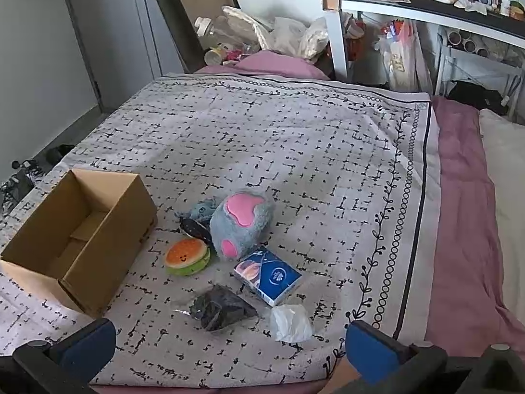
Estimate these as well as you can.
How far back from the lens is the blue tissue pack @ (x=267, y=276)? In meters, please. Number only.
0.433
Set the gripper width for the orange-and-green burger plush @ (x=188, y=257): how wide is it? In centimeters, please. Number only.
6.1
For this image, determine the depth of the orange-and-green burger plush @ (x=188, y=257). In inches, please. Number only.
18.2
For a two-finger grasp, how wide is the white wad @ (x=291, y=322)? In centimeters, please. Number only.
4.6
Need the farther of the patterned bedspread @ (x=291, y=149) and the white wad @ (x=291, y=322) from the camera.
patterned bedspread
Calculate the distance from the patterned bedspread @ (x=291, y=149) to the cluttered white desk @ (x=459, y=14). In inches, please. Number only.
22.9
